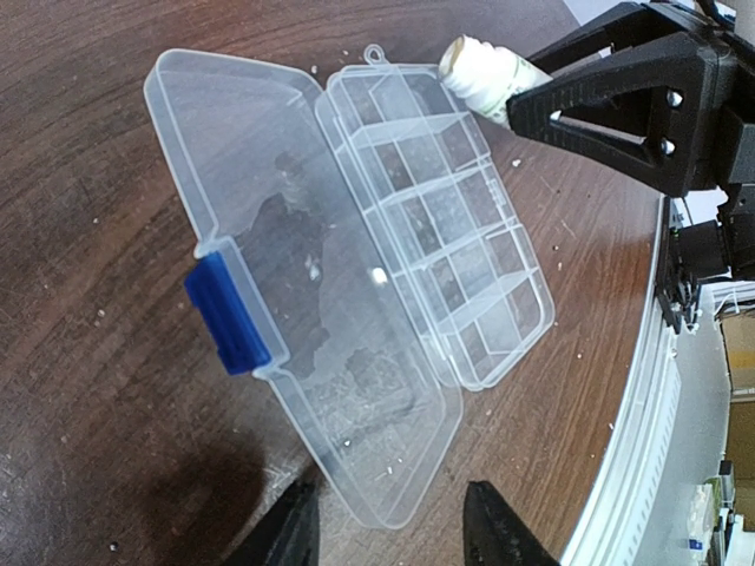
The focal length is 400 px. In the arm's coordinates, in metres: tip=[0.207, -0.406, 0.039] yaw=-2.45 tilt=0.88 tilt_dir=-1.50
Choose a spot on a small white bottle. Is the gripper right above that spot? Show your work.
Small white bottle: pixel (484, 73)
Going straight down, the gripper lands at: (337, 480)
Offset right in the picture ≈ 0.027 m
Offset up in the picture ≈ 0.139 m
Picture right, in the arm's axes = (cos(yaw), sin(yaw)) = (cos(-2.45), sin(-2.45)) = (-0.770, -0.638)
Picture up, in the arm's axes = (-sin(yaw), cos(yaw)) = (0.638, -0.770)
Move = offset right × picture right + offset up × picture up = 0.027 × (-0.770, -0.638) + 0.139 × (0.638, -0.770) = (0.068, -0.124) m
Target = tip + move = (0.207, -0.406) + (0.068, -0.124) = (0.275, -0.530) m
Length of the move = √(0.068² + (-0.124)²) = 0.141 m
Lined up (within 0.02 m)? 0.141 ≥ 0.02, so no
